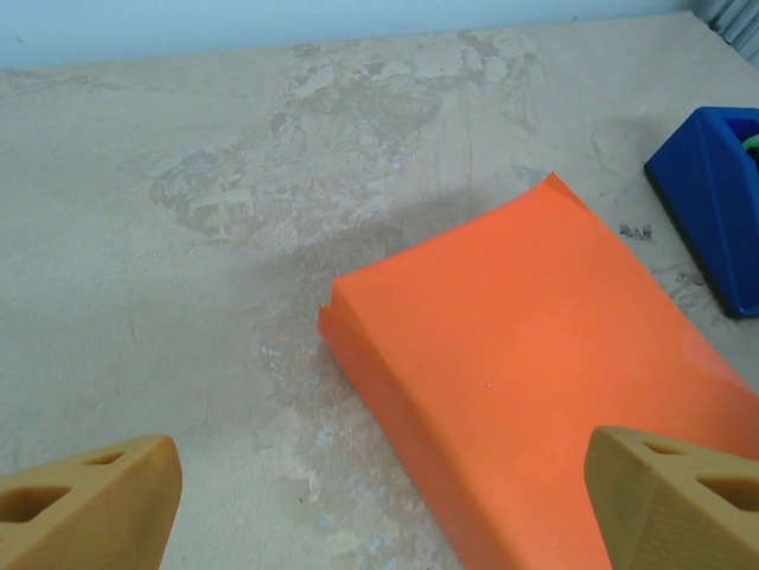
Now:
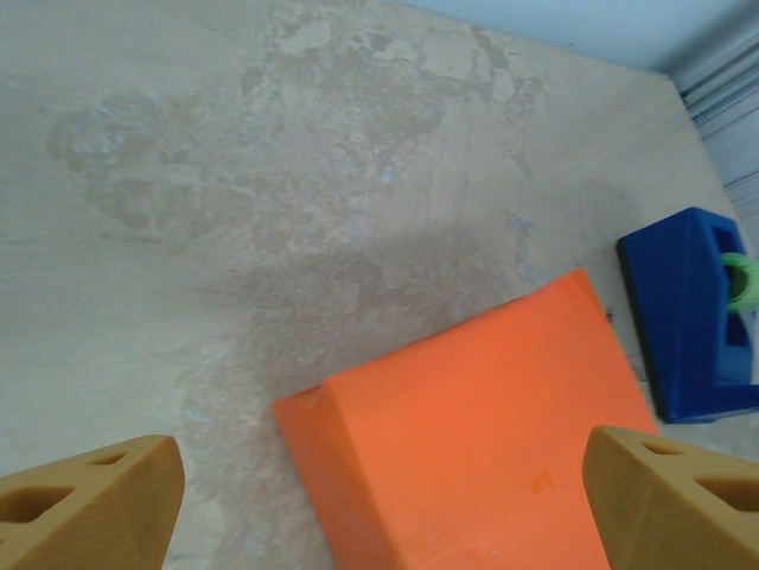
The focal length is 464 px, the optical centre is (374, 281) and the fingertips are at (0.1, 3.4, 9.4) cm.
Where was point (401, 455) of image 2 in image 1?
[398, 322]
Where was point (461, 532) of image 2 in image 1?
[456, 369]
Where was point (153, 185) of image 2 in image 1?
[219, 206]
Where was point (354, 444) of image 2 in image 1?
[359, 317]
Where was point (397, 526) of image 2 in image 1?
[400, 368]
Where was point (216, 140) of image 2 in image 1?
[258, 168]
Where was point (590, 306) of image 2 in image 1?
[572, 206]
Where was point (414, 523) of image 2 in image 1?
[415, 366]
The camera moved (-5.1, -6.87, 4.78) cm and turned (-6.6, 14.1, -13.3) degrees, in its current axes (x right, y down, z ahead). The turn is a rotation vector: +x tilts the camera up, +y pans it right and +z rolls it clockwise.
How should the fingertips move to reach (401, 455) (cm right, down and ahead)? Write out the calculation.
Match in image 1: (398, 322)
Lens distortion: small
With the camera's turn undone = (398, 322) rotated by (6.6, -14.1, 13.3) degrees = (280, 260)
Disparity in y = 260 − 455 = -195 px
Pixels from centre = 260 − 281 = -21 px
Depth = (focal length × move down − pixels from centre × move ahead) / disparity = (464 × (-6.87) − (-21) × 4.78) / (-195) = (-3187.68 − (-100.38)) / (-195) = -3087.3 / (-195) = 15.8 cm
Right of the camera = (x − centre x) × depth / focal length = (401 − 374) × 15.8 / 464 = 0.9 cm
Down from the camera = (y − centre y) × depth / focal length = (455 − 281) × 15.8 / 464 = 5.9 cm
From the fingertips = (right, down, depth) − fingertips = (0.9, 5.9, 15.8) − (0.1, 3.4, 9.4) = (0.8, 2.5, 6.4) cm
Would closing now pinch that exact spot? no
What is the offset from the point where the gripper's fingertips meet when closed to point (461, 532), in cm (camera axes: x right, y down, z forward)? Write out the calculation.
Match in image 1: (456, 369)
Lens distortion: small
With the camera's turn undone = (456, 369) rotated by (6.6, -14.1, 13.3) degrees = (326, 317)
Disparity in y = 317 − 532 = -215 px
Pixels from centre = 317 − 281 = 36 px
Depth = (focal length × move down − pixels from centre × move ahead) / disparity = (464 × (-6.87) − 36 × 4.78) / (-215) = (-3187.68 − 172.08) / (-215) = -3359.76 / (-215) = 15.6 cm
Right of the camera = (x − centre x) × depth / focal length = (461 − 374) × 15.6 / 464 = 2.9 cm
Down from the camera = (y − centre y) × depth / focal length = (532 − 281) × 15.6 / 464 = 8.4 cm
From the fingertips = (right, down, depth) − fingertips = (2.9, 8.4, 15.6) − (0.1, 3.4, 9.4) = (2.8, 5.0, 6.2) cm
Would closing now pinch that exact spot? no
